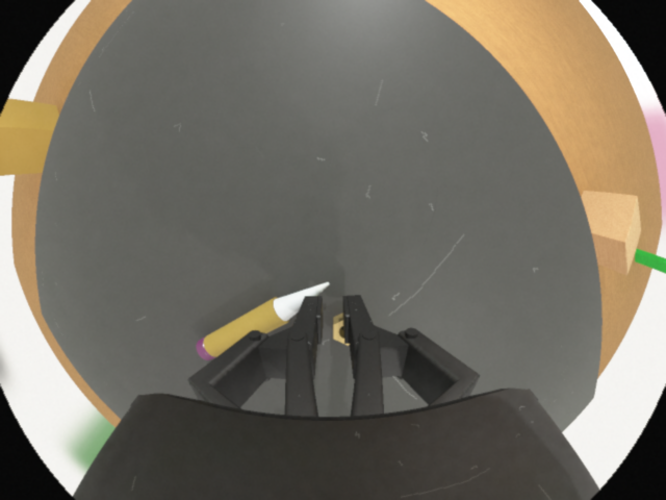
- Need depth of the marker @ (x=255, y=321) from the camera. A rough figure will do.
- 11 cm
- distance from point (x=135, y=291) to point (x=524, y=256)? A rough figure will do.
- 29 cm
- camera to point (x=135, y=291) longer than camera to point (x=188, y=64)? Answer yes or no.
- yes
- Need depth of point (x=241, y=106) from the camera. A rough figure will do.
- 10 cm
